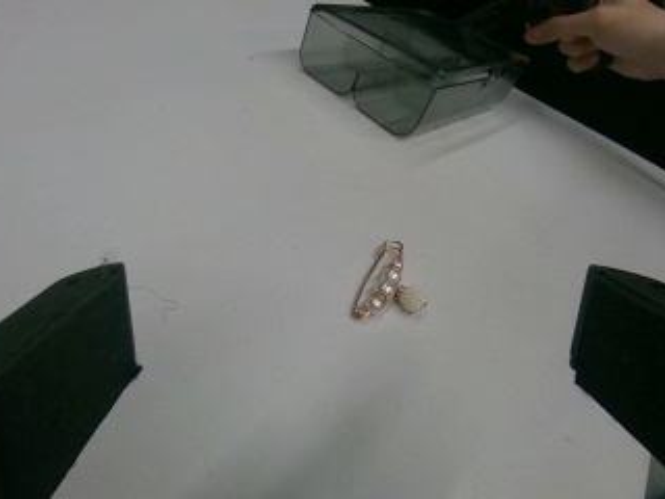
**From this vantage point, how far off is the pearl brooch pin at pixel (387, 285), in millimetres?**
207 millimetres

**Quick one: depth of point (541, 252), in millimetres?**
288 millimetres

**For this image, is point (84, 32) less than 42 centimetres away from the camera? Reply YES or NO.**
YES

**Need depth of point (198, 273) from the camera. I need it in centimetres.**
17.9 centimetres

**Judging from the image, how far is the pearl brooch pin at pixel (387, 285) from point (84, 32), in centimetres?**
26.6 centimetres

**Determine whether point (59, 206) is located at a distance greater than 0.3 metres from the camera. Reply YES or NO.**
NO

